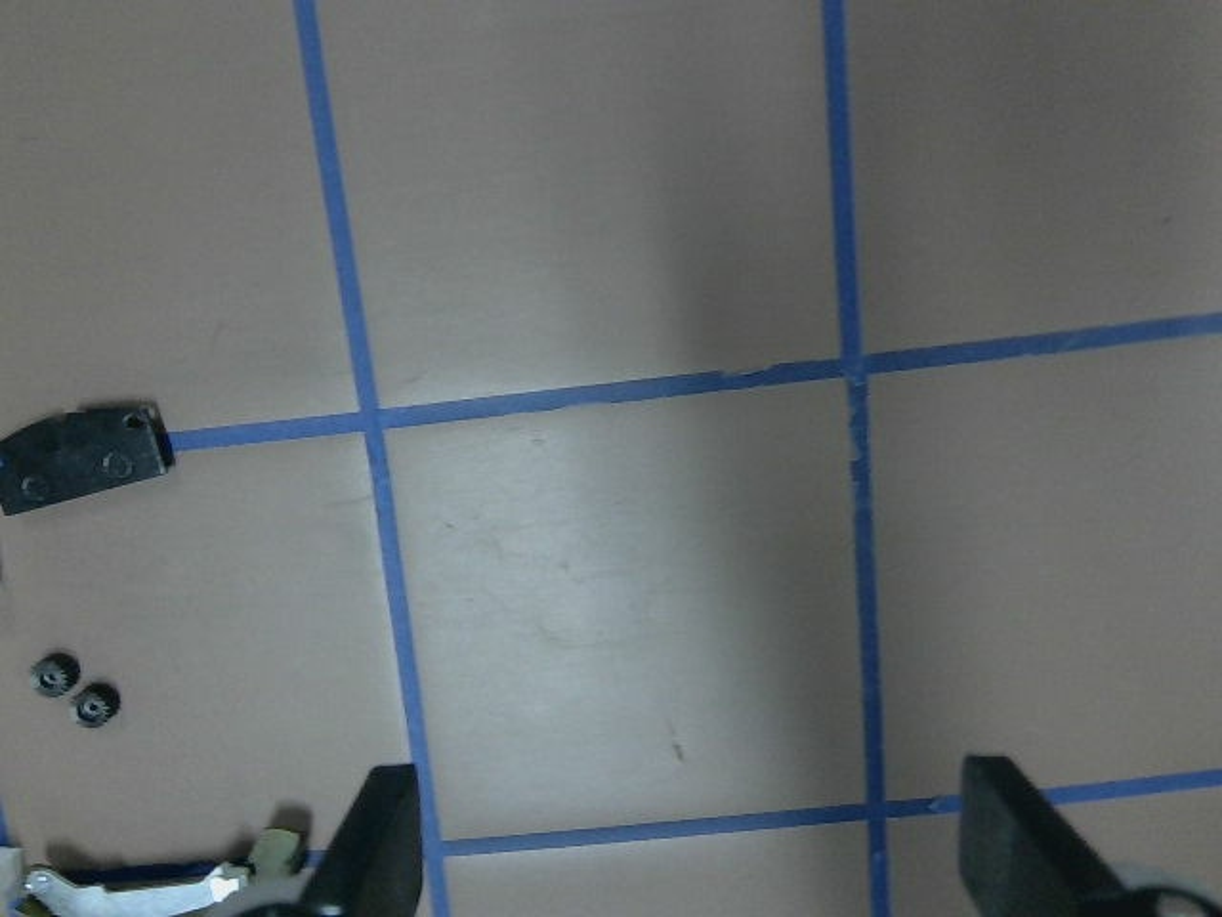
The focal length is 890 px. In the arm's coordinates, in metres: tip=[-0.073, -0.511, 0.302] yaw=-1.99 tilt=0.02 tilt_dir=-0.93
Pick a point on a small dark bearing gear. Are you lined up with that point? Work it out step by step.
Small dark bearing gear: at (58, 673)
Where the gripper would land: (637, 518)
Gap right in the picture ≈ -0.312 m
Gap up in the picture ≈ -0.078 m
Picture right, in the arm's axes = (cos(yaw), sin(yaw)) = (cos(-1.99), sin(-1.99)) = (-0.407, -0.913)
Picture up, in the arm's axes = (-sin(yaw), cos(yaw)) = (0.913, -0.407)
Move = gap right × picture right + gap up × picture up = -0.312 × (-0.407, -0.913) + (-0.078) × (0.913, -0.407) = (0.056, 0.317) m
Goal = tip + move = (-0.073, -0.511) + (0.056, 0.317) = (-0.017, -0.194) m
Length of the move = √(0.056² + 0.317²) = 0.322 m
Lined up (within 0.02 m)? 0.322 ≥ 0.02, so no
